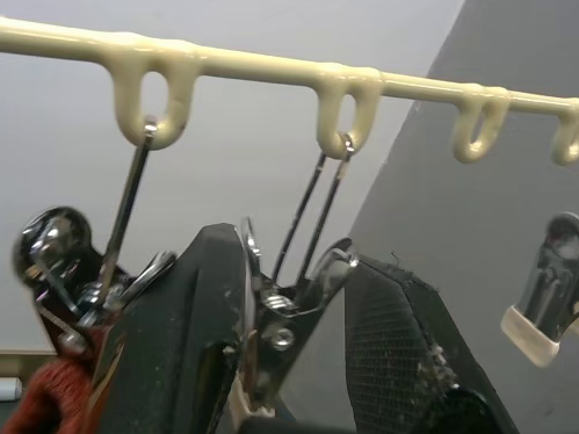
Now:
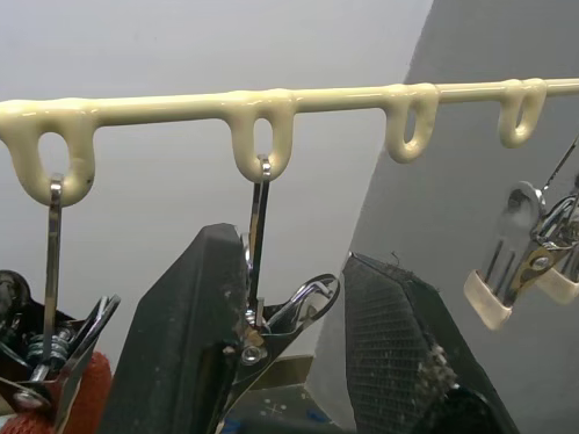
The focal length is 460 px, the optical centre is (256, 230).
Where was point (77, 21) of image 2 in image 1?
out of view
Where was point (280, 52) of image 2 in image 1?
[299, 45]
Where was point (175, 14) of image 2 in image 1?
out of view
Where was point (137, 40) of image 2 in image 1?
[159, 11]
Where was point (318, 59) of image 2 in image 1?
[335, 57]
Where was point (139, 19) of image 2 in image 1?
out of view
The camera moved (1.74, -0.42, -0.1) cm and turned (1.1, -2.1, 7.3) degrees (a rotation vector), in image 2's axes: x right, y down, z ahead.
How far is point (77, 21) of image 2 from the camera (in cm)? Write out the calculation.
In image 1: out of view, so can't triangulate
Depth ~ 54.1 cm
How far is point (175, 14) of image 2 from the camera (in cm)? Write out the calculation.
In image 1: out of view, so can't triangulate
Depth ~ 57.1 cm
